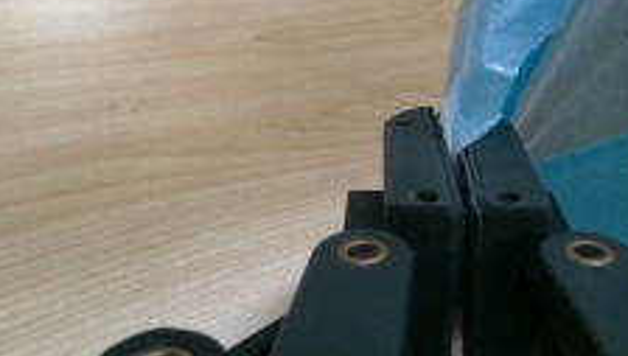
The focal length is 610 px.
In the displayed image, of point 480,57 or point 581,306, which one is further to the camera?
point 480,57

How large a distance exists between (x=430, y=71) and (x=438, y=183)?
26.4cm

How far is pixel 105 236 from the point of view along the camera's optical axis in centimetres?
22.5

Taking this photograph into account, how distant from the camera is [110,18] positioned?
29.3 cm

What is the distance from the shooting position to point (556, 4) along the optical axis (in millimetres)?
110

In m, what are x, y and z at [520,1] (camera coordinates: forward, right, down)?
(0.109, 0.038, -0.033)

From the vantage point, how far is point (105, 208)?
232 millimetres

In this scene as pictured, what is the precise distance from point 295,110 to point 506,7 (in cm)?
18.7

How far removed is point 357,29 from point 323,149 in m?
0.099

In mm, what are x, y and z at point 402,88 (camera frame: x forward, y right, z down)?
(325, 48, -48)

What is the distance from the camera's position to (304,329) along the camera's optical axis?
6.3 cm

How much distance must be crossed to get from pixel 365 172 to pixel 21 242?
13.8 cm

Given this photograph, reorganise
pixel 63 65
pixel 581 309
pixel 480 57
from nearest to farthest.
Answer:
1. pixel 581 309
2. pixel 480 57
3. pixel 63 65

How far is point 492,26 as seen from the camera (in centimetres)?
10.9

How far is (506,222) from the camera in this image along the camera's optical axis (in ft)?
0.269

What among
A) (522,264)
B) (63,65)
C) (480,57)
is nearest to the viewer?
(522,264)

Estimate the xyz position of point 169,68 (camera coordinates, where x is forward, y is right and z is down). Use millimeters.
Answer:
(284, -63, -49)

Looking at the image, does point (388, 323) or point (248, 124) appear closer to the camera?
point (388, 323)

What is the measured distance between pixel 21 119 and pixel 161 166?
0.053m

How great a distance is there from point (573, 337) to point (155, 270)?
18.0 centimetres

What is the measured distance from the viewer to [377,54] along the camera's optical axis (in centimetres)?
33.7

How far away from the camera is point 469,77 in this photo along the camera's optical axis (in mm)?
110

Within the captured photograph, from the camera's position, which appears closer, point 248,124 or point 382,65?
point 248,124
